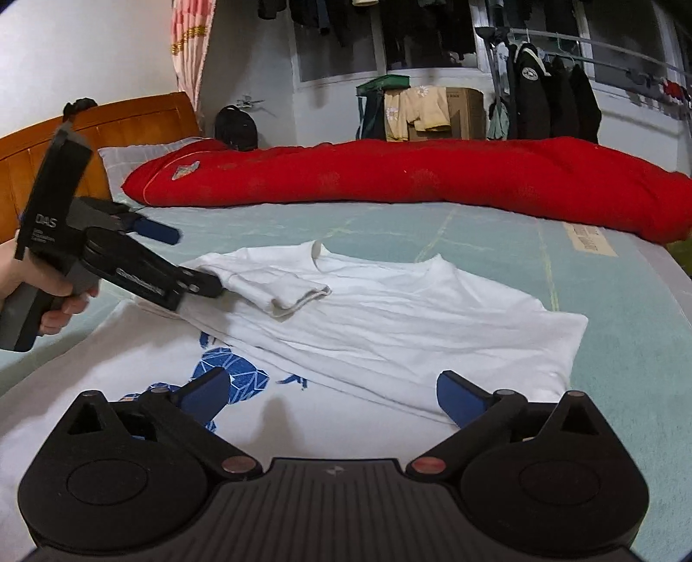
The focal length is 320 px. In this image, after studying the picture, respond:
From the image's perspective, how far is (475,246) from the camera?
39.6cm

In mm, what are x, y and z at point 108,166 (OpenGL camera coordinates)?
(-1039, 609, -1115)

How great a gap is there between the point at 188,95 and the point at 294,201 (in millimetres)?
1463

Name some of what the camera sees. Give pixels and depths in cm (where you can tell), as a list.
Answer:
- sleeve [281,289]
- red duvet [411,177]: 56.8 cm
- white T-shirt [389,311]: 26.2 cm

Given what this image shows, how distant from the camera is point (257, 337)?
0.246 m

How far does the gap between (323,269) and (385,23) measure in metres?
2.549

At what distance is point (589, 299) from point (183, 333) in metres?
0.406

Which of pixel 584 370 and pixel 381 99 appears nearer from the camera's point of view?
pixel 584 370

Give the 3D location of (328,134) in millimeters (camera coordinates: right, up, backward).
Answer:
(-65, 1362, -2422)

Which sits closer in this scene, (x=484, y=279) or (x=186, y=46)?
(x=484, y=279)

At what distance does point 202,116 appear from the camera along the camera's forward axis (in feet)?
5.323

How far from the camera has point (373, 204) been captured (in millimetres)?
623

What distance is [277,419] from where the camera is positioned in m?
0.183

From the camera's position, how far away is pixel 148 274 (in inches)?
7.23

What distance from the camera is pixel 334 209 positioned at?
2.012 feet

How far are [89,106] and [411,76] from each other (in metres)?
2.096

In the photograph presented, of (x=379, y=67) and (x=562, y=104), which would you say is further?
(x=379, y=67)

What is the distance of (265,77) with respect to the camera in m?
2.073
